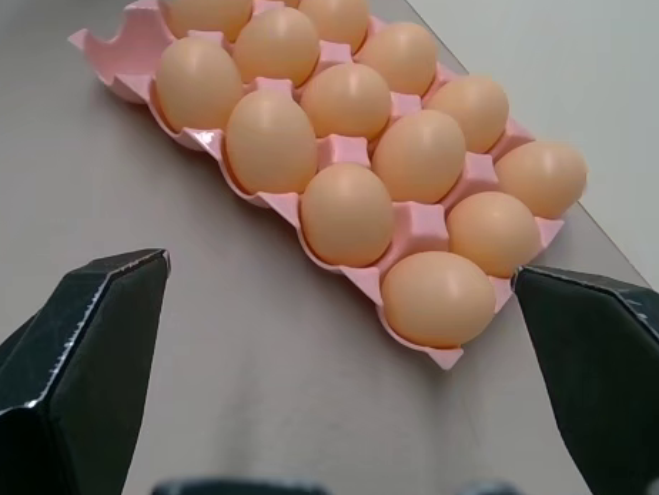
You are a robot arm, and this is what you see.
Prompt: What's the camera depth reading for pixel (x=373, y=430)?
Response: about 22.4 cm

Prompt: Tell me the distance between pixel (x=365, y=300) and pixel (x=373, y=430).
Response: about 6.0 cm

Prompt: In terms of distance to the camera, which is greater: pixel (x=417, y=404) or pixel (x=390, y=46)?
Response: pixel (x=390, y=46)

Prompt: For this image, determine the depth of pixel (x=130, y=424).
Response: about 7.9 cm

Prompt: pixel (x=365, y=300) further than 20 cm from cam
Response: yep

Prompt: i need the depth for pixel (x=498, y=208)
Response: about 25.1 cm

